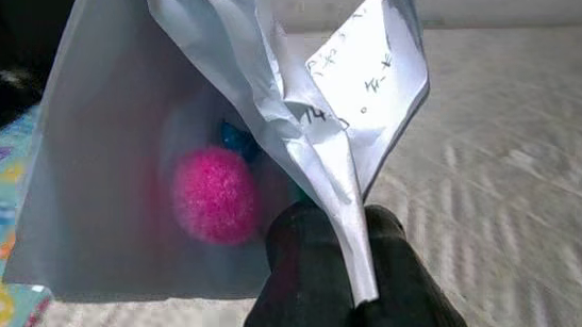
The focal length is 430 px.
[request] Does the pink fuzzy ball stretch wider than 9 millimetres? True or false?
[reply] True
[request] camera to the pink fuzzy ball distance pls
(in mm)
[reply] 97
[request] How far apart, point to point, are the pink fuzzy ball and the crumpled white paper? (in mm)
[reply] 26
